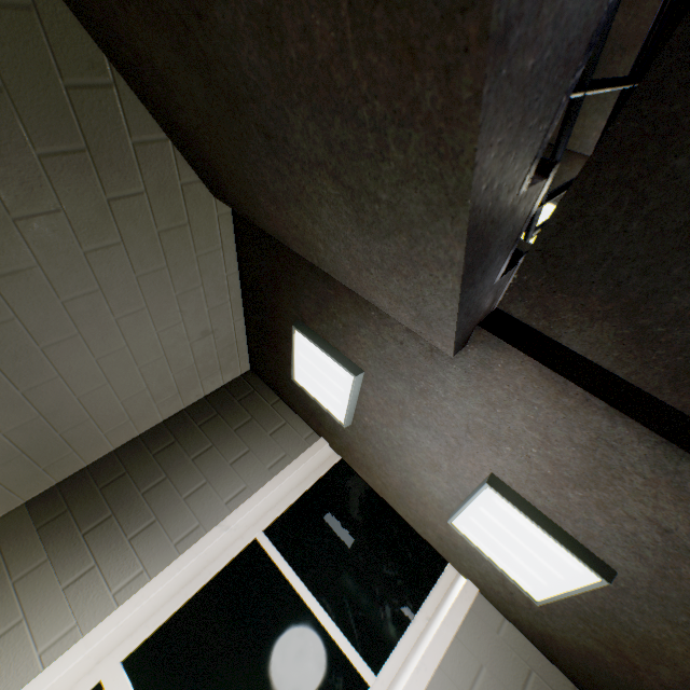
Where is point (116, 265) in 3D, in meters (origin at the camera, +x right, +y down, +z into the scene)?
(-1.11, -0.39, 1.68)

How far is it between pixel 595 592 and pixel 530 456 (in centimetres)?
66

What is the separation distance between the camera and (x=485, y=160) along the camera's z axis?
503 mm

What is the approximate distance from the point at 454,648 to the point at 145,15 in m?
2.79

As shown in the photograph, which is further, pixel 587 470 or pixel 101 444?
pixel 101 444

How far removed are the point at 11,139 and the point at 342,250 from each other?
1209 mm

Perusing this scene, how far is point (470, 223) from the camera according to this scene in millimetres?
604

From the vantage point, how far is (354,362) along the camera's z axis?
1.82 meters

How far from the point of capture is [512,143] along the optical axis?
0.54 m

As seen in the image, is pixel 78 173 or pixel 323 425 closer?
pixel 78 173

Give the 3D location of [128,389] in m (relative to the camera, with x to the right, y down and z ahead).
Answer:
(-1.35, 0.28, 2.15)

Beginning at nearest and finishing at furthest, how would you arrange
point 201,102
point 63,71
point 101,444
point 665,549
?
point 201,102
point 665,549
point 63,71
point 101,444

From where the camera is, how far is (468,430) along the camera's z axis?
4.79ft

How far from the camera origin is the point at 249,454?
2432 millimetres

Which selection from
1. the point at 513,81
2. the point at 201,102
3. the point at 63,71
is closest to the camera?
the point at 513,81

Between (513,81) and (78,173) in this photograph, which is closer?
(513,81)

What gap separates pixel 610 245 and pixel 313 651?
2.36 m

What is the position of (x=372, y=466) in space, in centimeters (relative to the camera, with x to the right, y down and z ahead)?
(18, 78, 222)

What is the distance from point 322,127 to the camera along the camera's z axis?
67cm

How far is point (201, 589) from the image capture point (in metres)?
2.02

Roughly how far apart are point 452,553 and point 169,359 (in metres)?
2.12

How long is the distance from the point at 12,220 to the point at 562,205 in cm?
193

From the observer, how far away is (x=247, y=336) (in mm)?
2672
